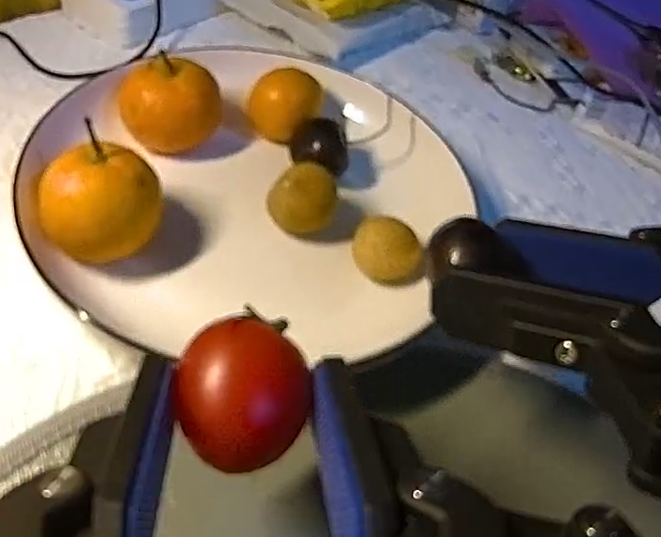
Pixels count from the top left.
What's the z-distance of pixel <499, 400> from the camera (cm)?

Approx. 20.1 cm.

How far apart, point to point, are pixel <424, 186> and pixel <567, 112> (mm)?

Approx. 173 mm.

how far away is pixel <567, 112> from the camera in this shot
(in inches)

Approx. 13.9 in.

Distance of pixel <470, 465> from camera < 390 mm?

Yes.

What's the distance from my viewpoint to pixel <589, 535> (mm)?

Approx. 72 mm.

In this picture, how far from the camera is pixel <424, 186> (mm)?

Approx. 247 mm.

